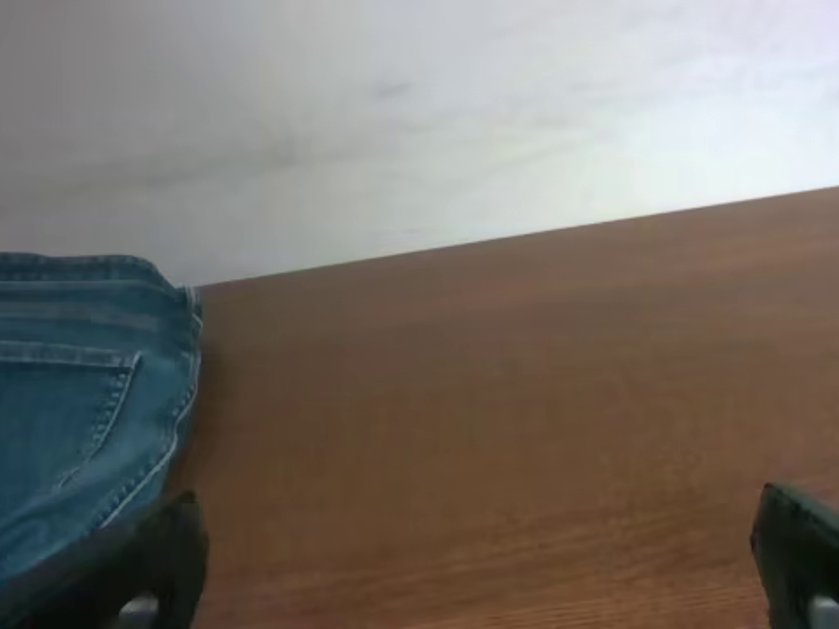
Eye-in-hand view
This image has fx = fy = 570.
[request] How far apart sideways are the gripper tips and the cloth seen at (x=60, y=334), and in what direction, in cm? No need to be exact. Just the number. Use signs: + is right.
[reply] -30
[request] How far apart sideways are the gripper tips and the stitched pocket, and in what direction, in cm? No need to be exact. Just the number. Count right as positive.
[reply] -30
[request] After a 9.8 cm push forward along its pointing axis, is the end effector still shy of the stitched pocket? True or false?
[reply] True.
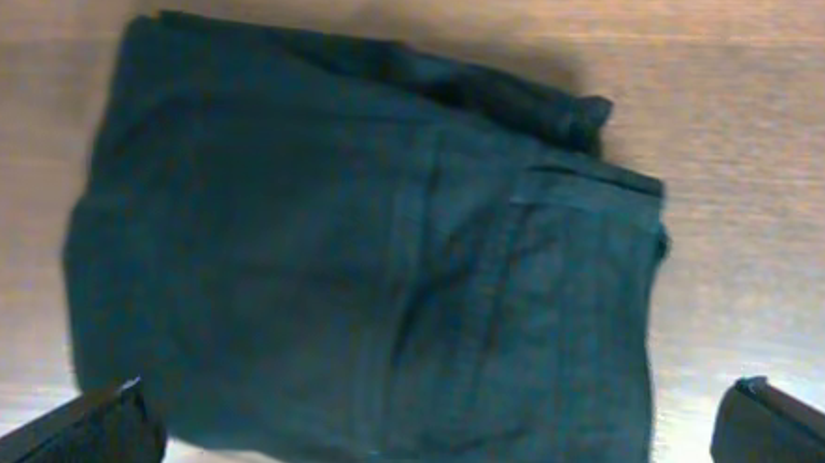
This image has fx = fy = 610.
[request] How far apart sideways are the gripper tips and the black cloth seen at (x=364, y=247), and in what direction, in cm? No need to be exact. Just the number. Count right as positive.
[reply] -3
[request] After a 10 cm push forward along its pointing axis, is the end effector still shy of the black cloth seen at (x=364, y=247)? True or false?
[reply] True.
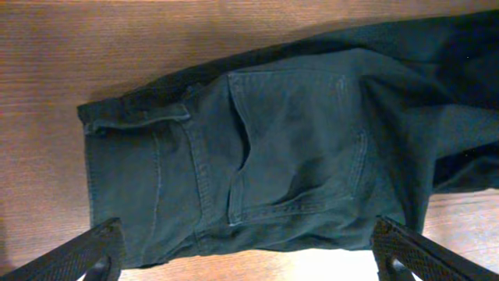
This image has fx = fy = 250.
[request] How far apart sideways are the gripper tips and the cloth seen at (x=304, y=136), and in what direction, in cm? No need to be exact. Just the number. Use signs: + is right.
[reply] +5
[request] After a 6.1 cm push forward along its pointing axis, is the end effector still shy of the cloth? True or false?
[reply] True.
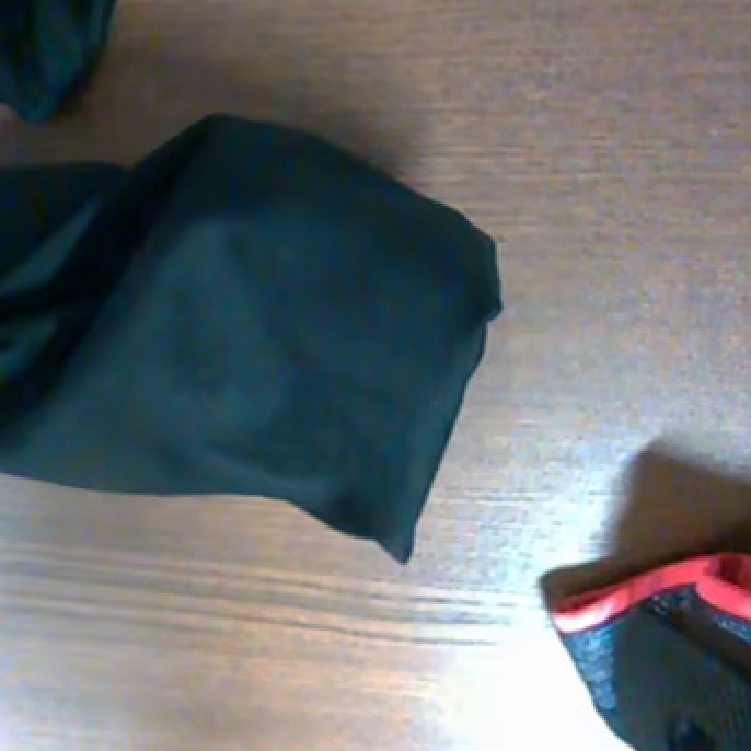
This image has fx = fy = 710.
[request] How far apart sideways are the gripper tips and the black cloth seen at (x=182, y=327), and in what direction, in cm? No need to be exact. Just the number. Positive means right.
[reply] -4
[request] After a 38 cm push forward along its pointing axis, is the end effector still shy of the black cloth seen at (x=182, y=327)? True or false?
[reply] False.
